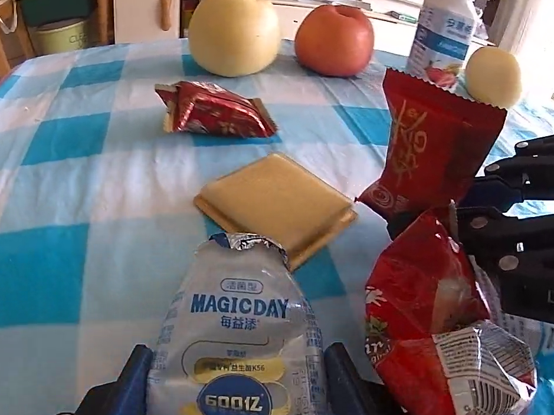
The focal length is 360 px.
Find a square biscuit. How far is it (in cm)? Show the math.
Location: (278, 201)
Endpoints: (228, 174), (329, 242)
Size in pixels = √((329 − 228)² + (242 − 174)²) = 122 px
Physical size ≈ 6.1 cm
Depth = focal length × physical size / size in pixels = 360 × 6.1 / 122 = 18.0 cm
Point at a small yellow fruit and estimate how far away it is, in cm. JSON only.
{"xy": [493, 77], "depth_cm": 28.7}
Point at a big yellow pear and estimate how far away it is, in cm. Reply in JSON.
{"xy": [235, 33], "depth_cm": 23.6}
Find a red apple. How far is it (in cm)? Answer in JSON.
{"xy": [335, 40], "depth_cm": 26.4}
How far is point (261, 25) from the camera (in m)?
0.238
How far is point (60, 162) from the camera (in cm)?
19.4
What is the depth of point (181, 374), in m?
0.105
